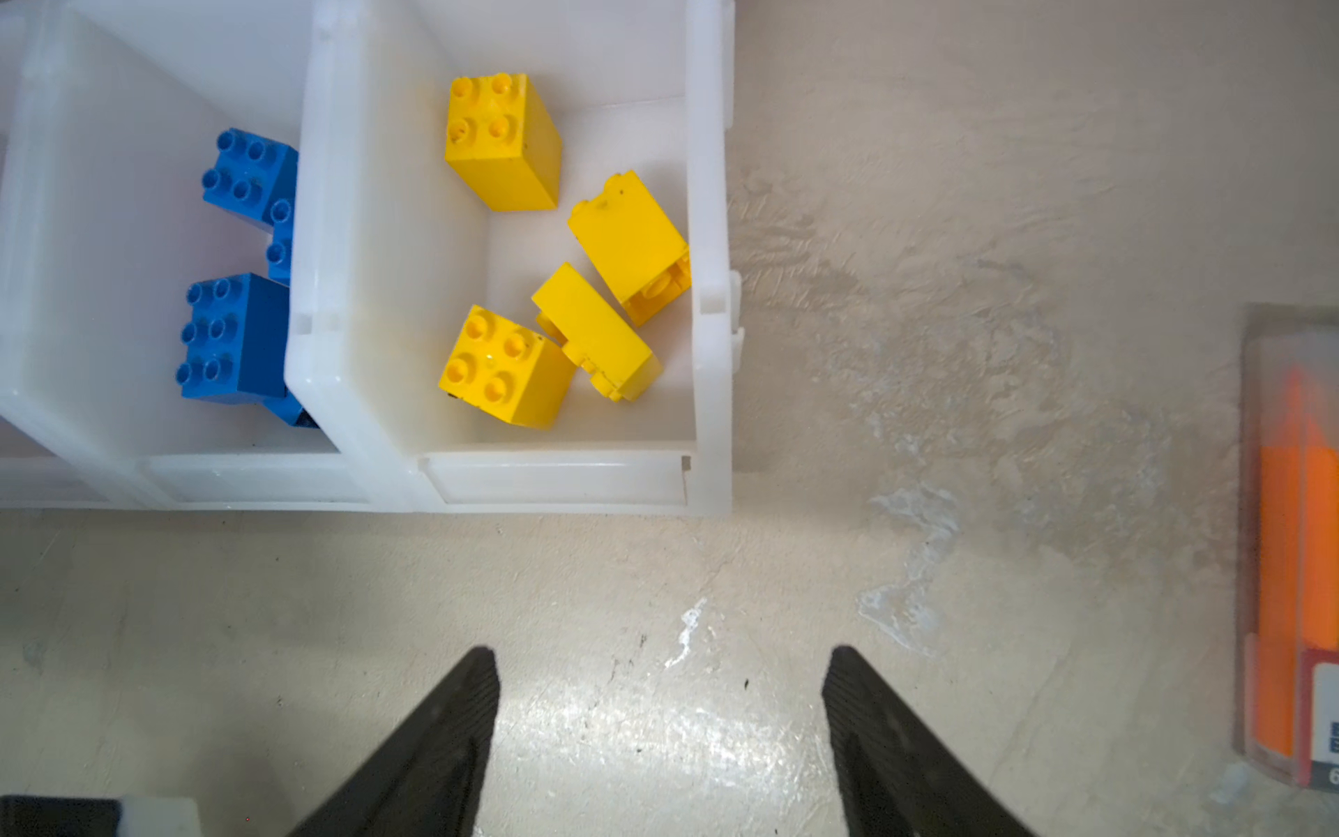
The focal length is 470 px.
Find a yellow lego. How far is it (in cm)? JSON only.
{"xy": [504, 144], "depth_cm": 17.7}
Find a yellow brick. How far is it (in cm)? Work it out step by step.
Location: (634, 245)
Opposite edges: (598, 271), (669, 220)
Span in the image = sqrt((669 - 598)^2 + (271 - 220)^2) = 87 px
Actual span ≈ 3.1 cm
Distance = focal length * actual span / span in the image = 470 * 3.1 / 87 = 16.7 cm
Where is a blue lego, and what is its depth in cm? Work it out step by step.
Location: (248, 181)
Opposite edges: (237, 215), (266, 139)
Span in the image = sqrt((266 - 237)^2 + (215 - 139)^2) = 81 px
Actual span ≈ 3.2 cm
Distance = focal length * actual span / span in the image = 470 * 3.2 / 81 = 18.6 cm
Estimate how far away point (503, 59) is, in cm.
18.9
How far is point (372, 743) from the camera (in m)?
0.21
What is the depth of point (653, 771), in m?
0.19
